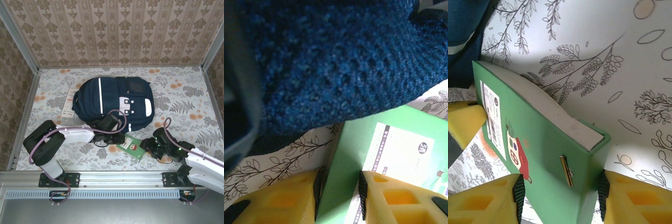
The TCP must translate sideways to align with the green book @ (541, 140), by 0.9 cm to the left.
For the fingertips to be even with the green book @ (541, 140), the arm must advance 1.3 cm.
